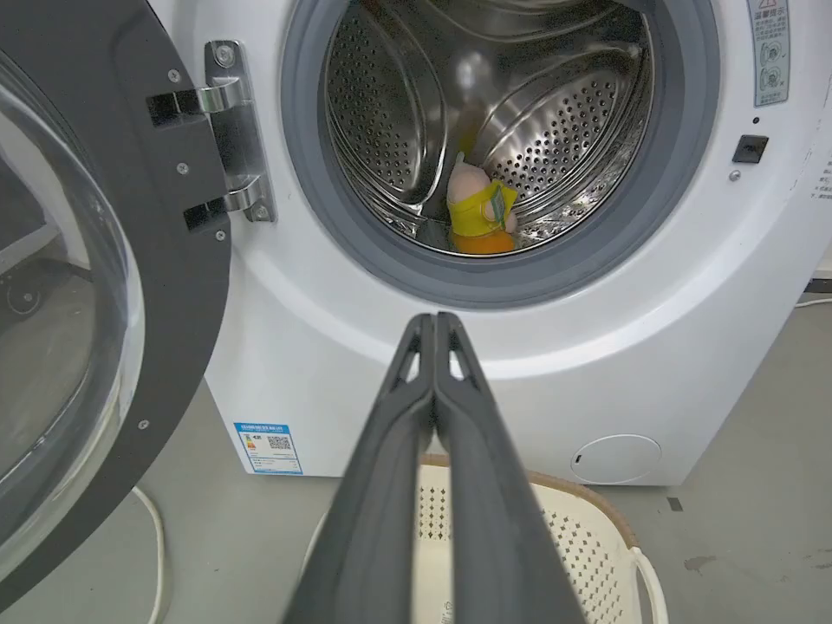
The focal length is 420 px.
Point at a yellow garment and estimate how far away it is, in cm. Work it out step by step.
Pixel: (466, 211)
Edge pixels: (452, 226), (516, 197)
Size in the image = √((516 − 452)² + (226 − 197)²) = 70 px
Real size ≈ 10.4 cm
Distance = focal length × real size / size in the image = 420 × 10.4 / 70 = 62.4 cm
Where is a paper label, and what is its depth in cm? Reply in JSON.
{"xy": [265, 438], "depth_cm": 54.2}
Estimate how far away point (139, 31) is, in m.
0.239
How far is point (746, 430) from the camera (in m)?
0.700
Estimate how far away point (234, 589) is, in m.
0.500
